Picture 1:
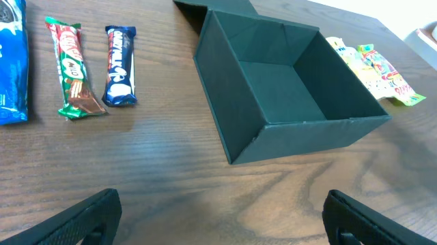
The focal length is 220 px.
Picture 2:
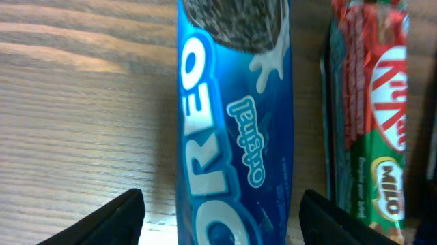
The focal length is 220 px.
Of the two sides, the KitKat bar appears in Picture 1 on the left.
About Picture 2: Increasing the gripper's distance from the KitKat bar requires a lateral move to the left.
